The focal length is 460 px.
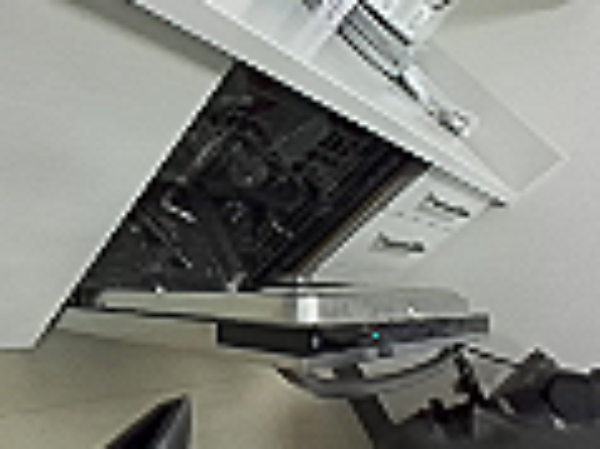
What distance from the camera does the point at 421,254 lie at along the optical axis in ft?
4.833

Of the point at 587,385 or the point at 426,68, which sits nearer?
the point at 587,385

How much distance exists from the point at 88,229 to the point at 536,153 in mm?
1264

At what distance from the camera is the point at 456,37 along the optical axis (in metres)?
1.550

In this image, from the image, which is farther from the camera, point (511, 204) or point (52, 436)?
point (511, 204)

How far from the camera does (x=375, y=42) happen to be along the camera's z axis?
1.222 meters

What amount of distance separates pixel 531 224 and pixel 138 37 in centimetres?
128.6

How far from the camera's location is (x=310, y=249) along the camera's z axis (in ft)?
3.601

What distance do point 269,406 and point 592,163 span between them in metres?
1.164

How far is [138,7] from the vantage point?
1.427 feet

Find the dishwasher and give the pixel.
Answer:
(264, 174)

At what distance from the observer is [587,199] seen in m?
1.349

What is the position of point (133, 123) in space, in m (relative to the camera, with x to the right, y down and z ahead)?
(-0.204, -0.124, 0.545)

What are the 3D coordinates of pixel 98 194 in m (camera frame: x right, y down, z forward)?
(-0.283, -0.043, 0.620)

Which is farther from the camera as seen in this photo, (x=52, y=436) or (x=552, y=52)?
(x=552, y=52)

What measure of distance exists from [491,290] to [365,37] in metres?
0.837

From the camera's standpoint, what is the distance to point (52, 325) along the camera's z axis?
0.878m

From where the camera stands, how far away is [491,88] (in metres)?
1.489
